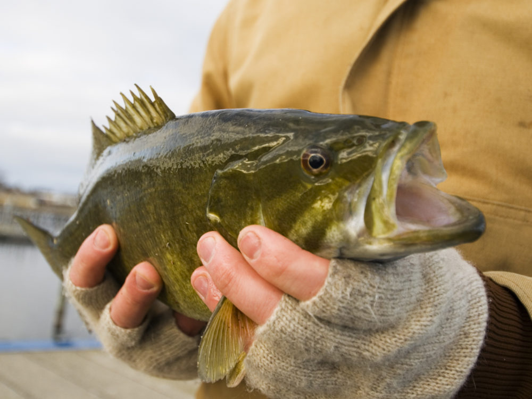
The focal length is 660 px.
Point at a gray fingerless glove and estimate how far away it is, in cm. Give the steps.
Position in the image: (140, 340)
Edge pixels: (64, 287), (197, 373)
Size in the image = sqrt((197 - 64)**2 + (373 - 287)**2) = 158 px
Physical size ~ 12.7 cm
Depth = focal length * physical size / size in the image = 660 * 12.7 / 158 = 53.1 cm
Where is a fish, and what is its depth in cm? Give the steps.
Position in the image: (257, 187)
Edge pixels: (17, 219), (474, 206)
Size in the image = sqrt((474 - 17)**2 + (219 - 206)**2) = 457 px
Physical size ~ 27.1 cm
Depth = focal length * physical size / size in the image = 660 * 27.1 / 457 = 39.1 cm
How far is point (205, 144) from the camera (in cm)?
41.8
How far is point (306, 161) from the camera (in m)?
0.36
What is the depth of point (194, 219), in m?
0.42
